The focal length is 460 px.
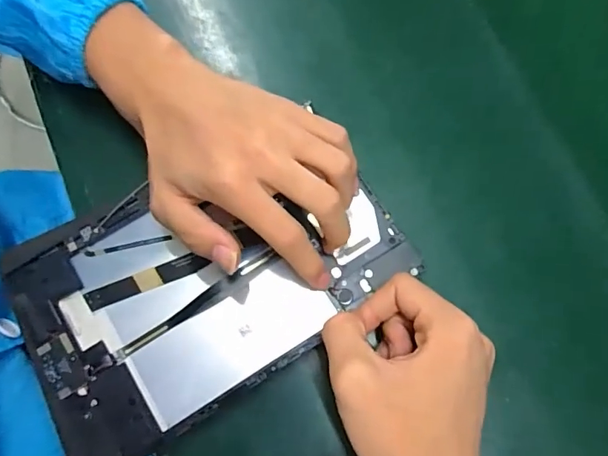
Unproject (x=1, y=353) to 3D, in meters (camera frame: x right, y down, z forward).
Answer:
(-0.214, 0.090, 0.329)

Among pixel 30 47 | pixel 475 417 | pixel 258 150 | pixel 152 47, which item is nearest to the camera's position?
pixel 475 417

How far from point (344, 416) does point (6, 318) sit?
28.1 centimetres

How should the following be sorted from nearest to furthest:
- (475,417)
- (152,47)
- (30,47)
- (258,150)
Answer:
(475,417) < (258,150) < (152,47) < (30,47)

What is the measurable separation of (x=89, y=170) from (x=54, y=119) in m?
0.054

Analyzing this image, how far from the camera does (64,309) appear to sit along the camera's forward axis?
303 millimetres

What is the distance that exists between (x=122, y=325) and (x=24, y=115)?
109.9cm

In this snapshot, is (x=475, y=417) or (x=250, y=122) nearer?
(x=475, y=417)

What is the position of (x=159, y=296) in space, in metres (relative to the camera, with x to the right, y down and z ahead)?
(-0.095, 0.046, 0.306)

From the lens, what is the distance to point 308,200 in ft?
0.856

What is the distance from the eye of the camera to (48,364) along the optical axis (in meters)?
0.292

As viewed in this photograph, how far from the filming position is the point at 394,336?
0.277 m

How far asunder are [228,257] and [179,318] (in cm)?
6.9

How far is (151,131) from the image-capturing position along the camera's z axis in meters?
0.289

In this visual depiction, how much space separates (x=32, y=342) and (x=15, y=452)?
0.240ft

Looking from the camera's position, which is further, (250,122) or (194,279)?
(194,279)

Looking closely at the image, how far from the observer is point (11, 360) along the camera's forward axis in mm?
333

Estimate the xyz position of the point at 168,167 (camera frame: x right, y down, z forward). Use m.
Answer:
(-0.078, -0.034, 0.274)

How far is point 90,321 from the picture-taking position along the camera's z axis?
30.1 centimetres

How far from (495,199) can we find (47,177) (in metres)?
0.597

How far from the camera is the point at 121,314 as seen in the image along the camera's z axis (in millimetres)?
302

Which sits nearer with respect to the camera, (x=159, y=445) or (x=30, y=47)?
(x=159, y=445)

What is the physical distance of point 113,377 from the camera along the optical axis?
28.7 centimetres
